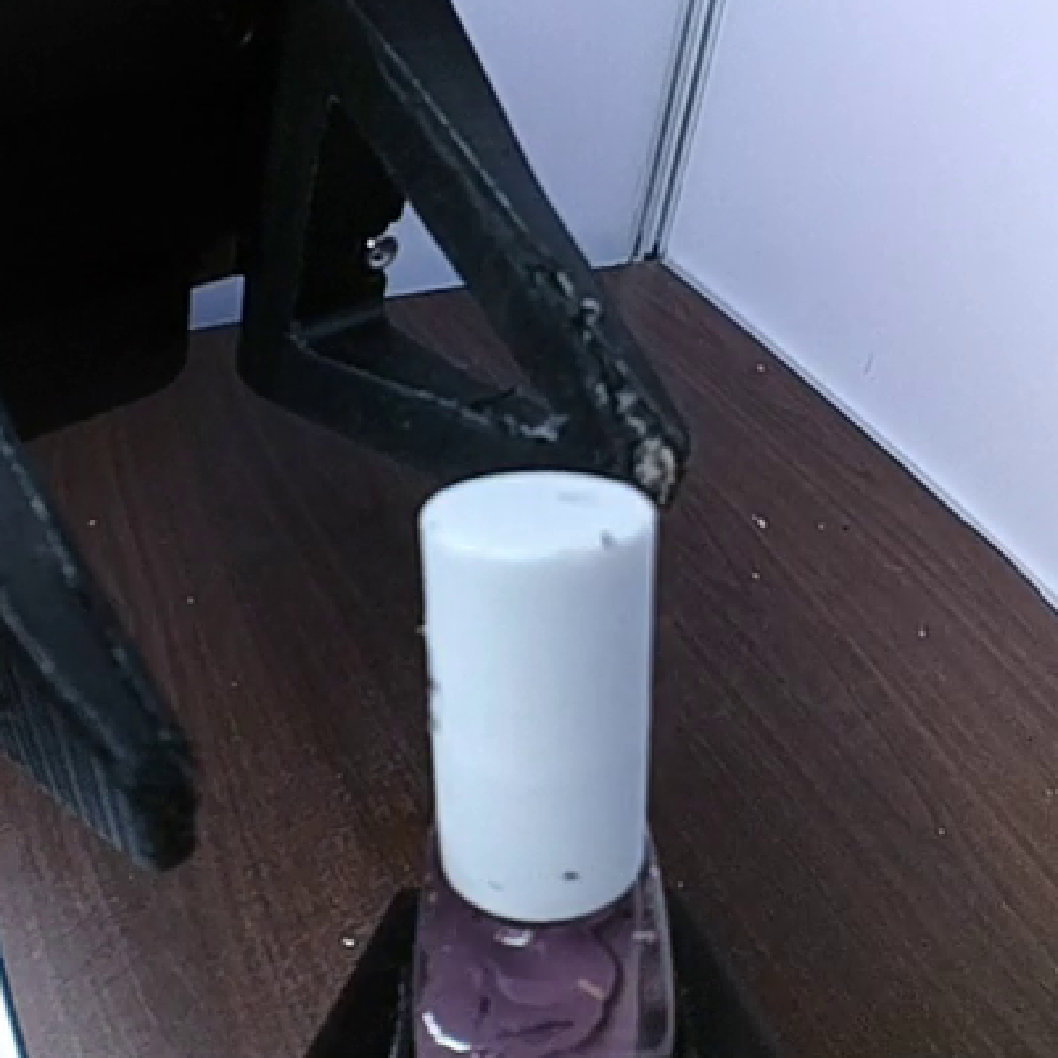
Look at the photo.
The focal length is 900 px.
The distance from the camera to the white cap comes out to 0.05 metres.
